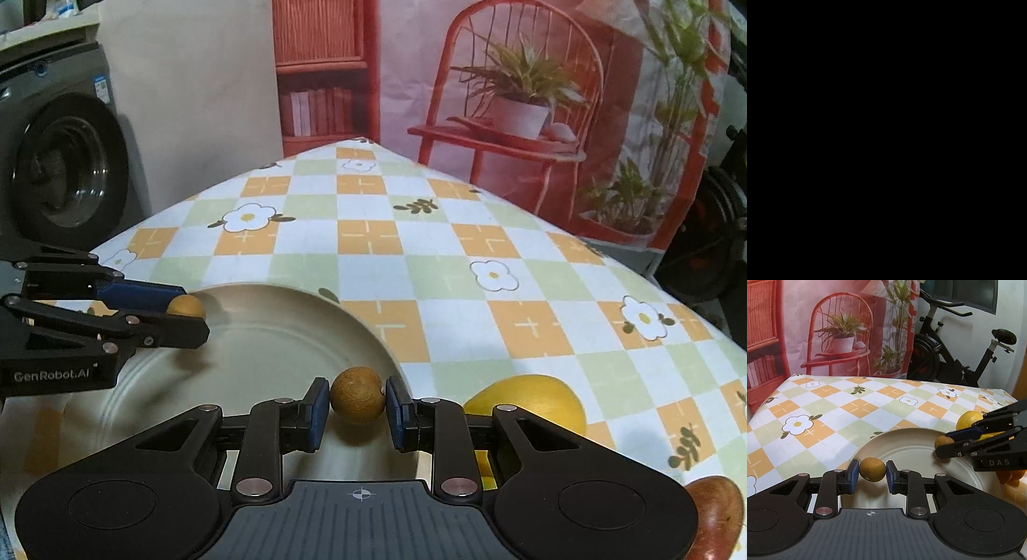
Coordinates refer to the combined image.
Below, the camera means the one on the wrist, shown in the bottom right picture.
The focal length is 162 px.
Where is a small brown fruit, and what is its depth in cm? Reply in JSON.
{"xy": [872, 469], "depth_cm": 14.8}
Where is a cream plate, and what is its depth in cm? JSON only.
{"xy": [909, 452], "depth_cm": 21.8}
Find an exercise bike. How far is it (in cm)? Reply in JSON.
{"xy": [947, 368], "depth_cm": 118.5}
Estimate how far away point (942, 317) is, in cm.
119.5
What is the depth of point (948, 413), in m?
0.33
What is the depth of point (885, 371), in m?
1.12
